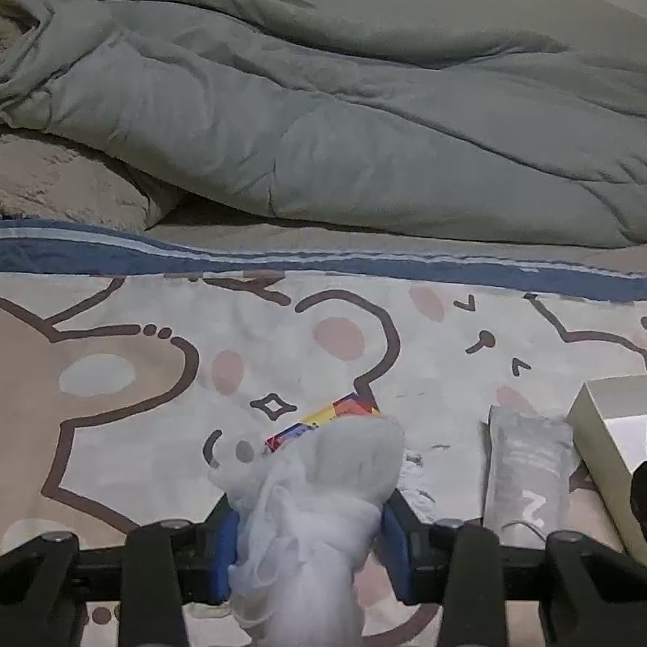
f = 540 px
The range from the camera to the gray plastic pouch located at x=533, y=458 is 391 mm.
